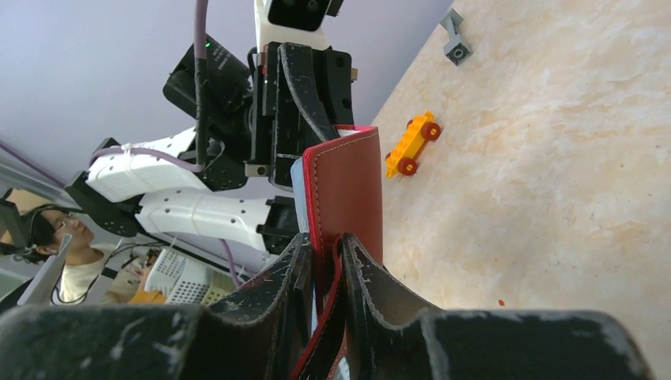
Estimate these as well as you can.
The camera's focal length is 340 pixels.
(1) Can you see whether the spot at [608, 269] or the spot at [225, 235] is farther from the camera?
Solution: The spot at [225, 235].
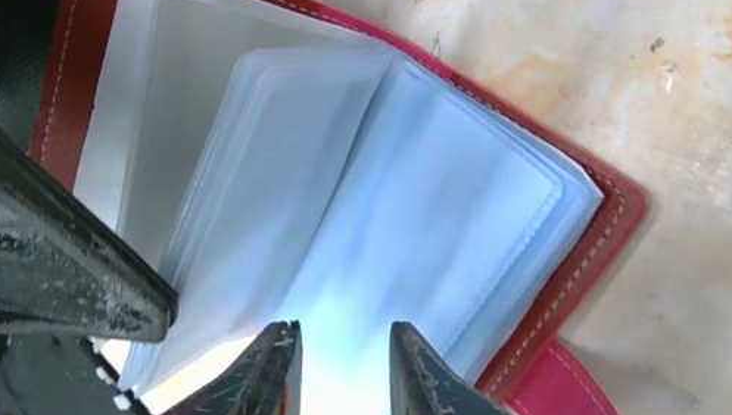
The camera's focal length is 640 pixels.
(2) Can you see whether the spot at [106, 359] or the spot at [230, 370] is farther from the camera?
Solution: The spot at [106, 359].
